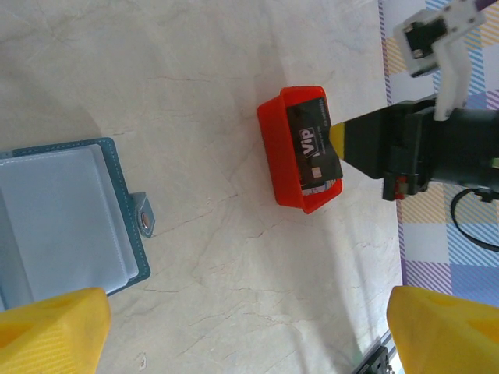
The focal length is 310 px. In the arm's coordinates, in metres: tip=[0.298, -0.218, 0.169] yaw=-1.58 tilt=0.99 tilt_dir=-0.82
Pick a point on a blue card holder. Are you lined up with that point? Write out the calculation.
Blue card holder: at (63, 210)
Spot straight below the gripper: (75, 271)
Offset right in the image ~ -0.009 m
Offset up in the image ~ 0.036 m
Image right, in the arm's axes = (cos(yaw), sin(yaw)) = (cos(-1.58), sin(-1.58)) = (-0.009, -1.000)
Image up, in the arm's axes = (-sin(yaw), cos(yaw)) = (1.000, -0.009)
Move = offset right * image right + offset up * image up = -0.009 * (-0.009, -1.000) + 0.036 * (1.000, -0.009) = (0.036, 0.009) m
Goal = tip + move = (0.298, -0.218) + (0.036, 0.009) = (0.334, -0.209) m
Length of the move = sqrt(0.036**2 + 0.009**2) = 0.037 m
Lined up (within 0.02 m)? 0.037 >= 0.02, so no
